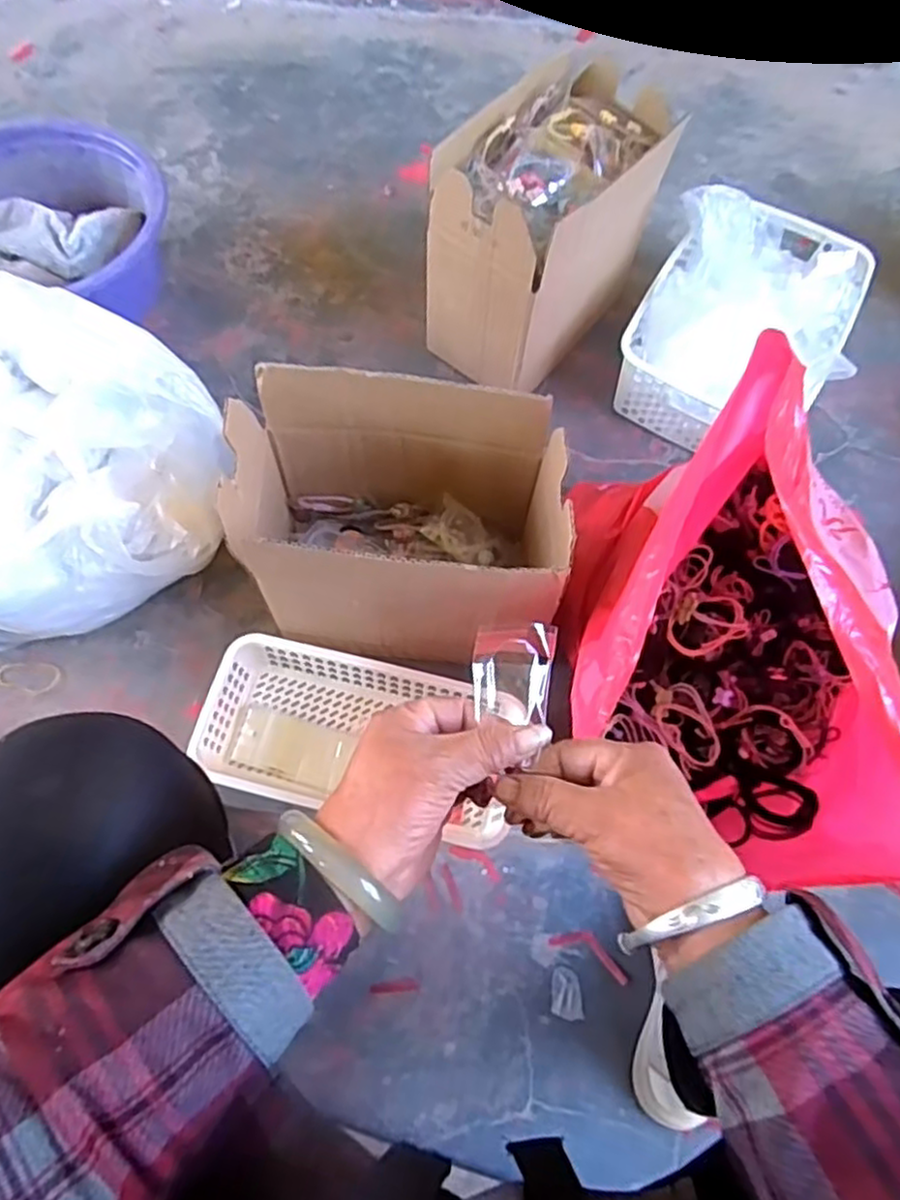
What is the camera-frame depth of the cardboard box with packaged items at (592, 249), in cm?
74.8
